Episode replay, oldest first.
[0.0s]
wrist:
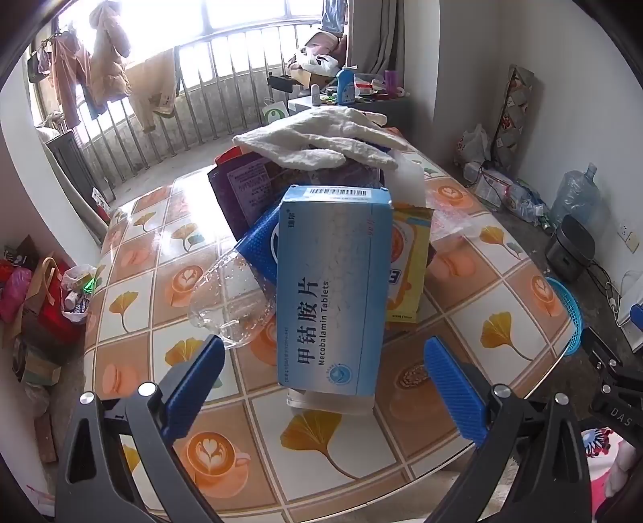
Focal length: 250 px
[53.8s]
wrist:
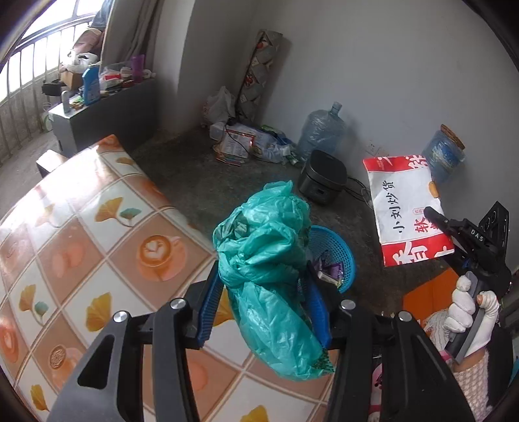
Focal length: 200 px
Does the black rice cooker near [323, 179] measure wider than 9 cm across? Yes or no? yes
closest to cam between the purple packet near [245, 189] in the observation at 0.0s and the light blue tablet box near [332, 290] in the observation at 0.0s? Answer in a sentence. Of the two, the purple packet near [245, 189] in the observation at 0.0s and the light blue tablet box near [332, 290] in the observation at 0.0s, the one nearest the camera is the light blue tablet box.
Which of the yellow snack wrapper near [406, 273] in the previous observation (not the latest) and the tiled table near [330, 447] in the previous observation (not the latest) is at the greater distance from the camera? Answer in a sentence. Ranking the yellow snack wrapper near [406, 273] in the previous observation (not the latest) and the tiled table near [330, 447] in the previous observation (not the latest) by depth, the farther comes out as the yellow snack wrapper.
